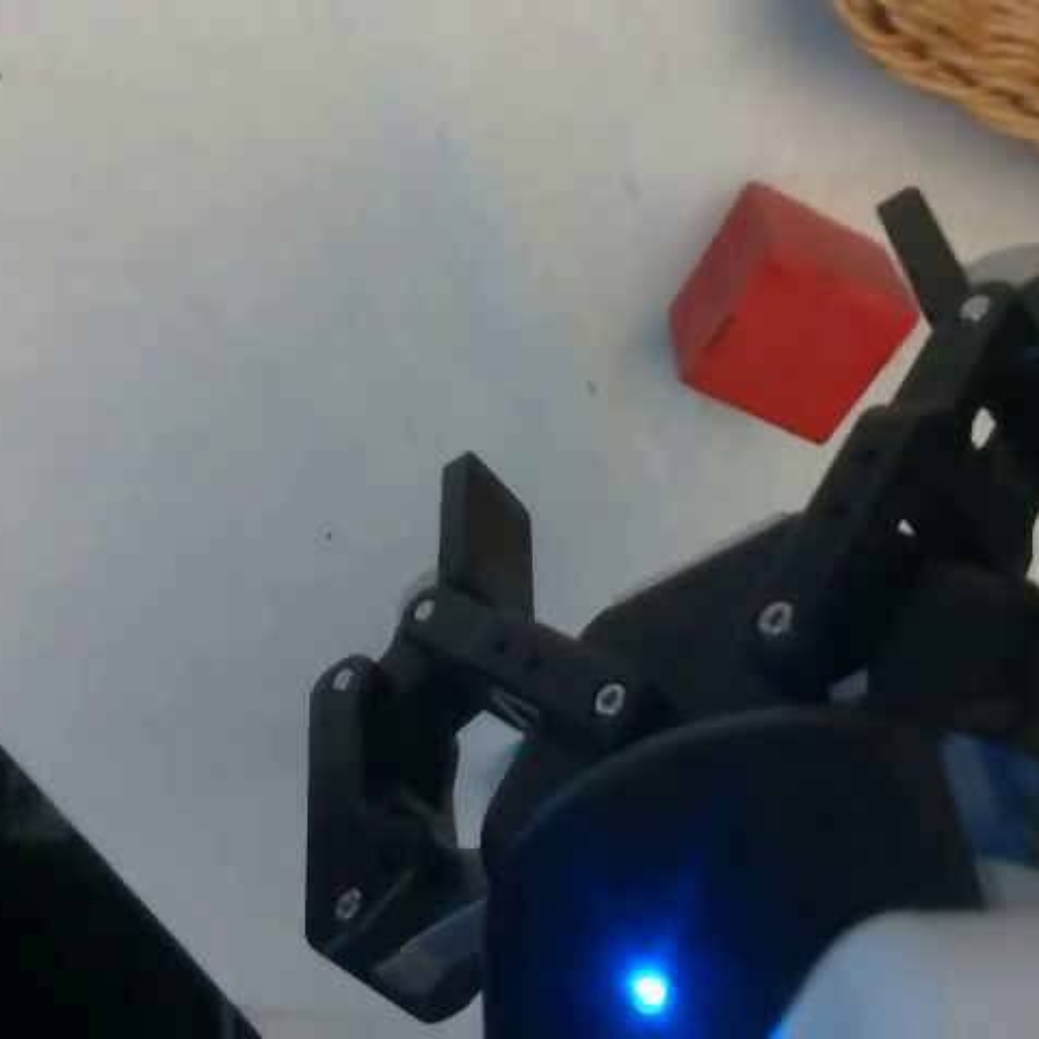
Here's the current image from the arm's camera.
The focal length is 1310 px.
The red block is approximately 65 millimeters in width.
The red block lies at roughly 366 millimeters from the camera.
The camera sees the basket at a depth of 323 millimeters.
